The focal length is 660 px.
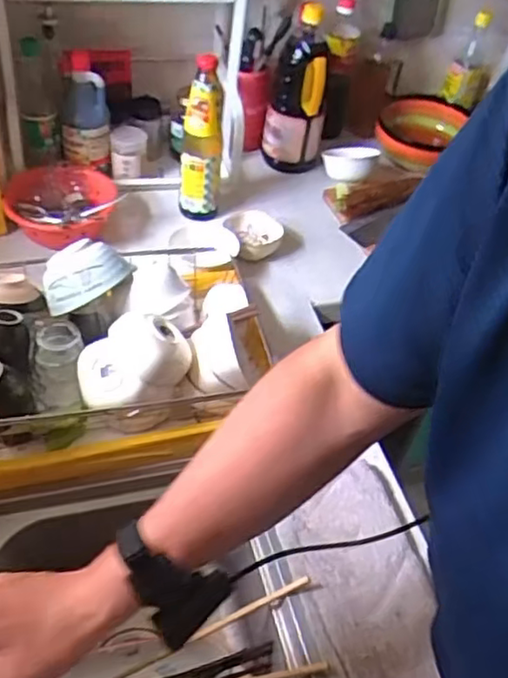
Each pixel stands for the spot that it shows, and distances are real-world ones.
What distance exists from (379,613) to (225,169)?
0.909 meters

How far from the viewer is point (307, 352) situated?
0.478 meters

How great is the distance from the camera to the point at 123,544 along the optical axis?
0.501m

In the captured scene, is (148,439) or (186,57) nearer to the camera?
(148,439)

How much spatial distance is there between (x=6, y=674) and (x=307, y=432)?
0.274m

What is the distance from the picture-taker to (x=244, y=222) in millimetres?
1166

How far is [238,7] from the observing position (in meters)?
1.133

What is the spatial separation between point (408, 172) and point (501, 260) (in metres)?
1.081

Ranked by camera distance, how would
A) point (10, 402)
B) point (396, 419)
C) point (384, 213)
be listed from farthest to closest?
point (384, 213) → point (10, 402) → point (396, 419)

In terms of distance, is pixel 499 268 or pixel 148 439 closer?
pixel 499 268

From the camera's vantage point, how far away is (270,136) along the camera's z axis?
130.9 centimetres

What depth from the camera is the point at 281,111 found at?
1253 millimetres

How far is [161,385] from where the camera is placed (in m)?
0.771

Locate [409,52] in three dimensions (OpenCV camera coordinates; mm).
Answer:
(327, -605, 1421)

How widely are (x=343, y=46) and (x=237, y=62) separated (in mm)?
251

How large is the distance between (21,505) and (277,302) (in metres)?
0.515

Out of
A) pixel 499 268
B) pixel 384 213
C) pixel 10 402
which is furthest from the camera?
pixel 384 213

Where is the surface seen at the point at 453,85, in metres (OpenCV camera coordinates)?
(0.445, -0.565, 1.503)

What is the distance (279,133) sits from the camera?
1281mm

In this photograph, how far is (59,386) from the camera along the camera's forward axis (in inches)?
31.30

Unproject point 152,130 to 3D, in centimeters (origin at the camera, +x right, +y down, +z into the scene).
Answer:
(-19.5, -40.0, 126.1)

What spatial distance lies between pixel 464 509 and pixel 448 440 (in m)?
0.040

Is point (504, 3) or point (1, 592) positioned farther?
point (504, 3)
